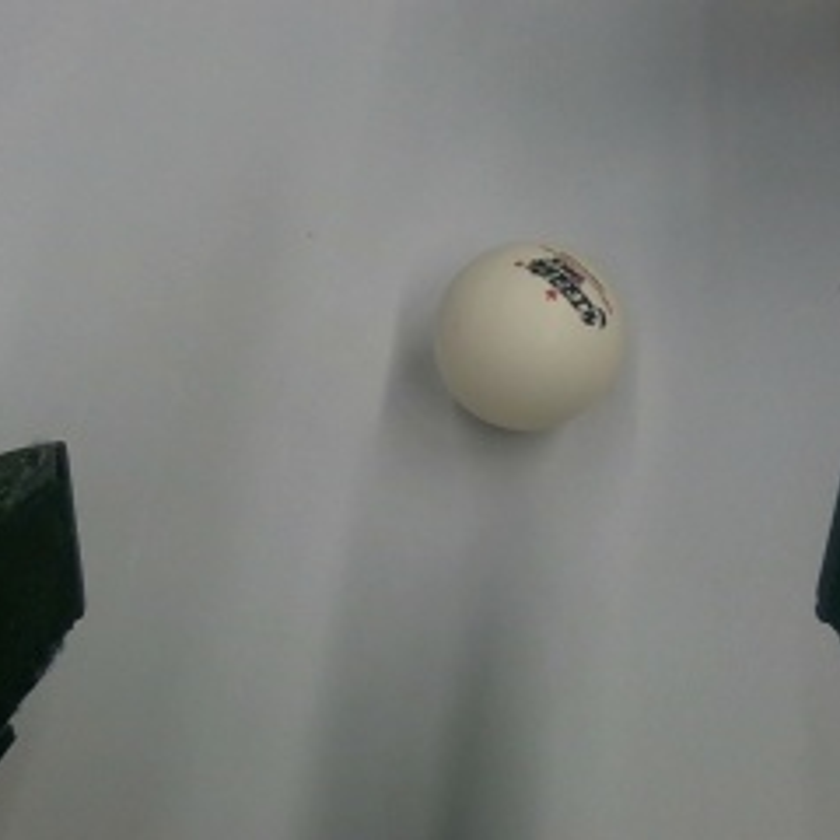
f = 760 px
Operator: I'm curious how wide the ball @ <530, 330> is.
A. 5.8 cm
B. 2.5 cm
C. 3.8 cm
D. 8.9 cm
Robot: C
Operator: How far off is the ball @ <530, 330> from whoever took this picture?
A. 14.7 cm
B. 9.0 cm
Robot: A
